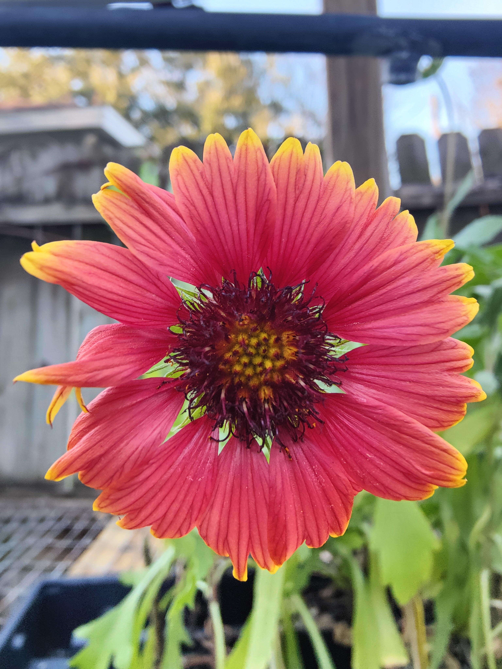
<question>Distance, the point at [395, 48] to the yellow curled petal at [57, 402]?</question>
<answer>~5.2 inches.</answer>
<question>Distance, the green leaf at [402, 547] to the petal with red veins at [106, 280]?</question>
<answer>~4.0 inches.</answer>
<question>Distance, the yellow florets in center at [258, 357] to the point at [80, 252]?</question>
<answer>~1.5 inches.</answer>
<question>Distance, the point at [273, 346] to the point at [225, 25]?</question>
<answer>~3.6 inches.</answer>
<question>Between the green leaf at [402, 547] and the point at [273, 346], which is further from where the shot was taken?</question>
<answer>The green leaf at [402, 547].</answer>
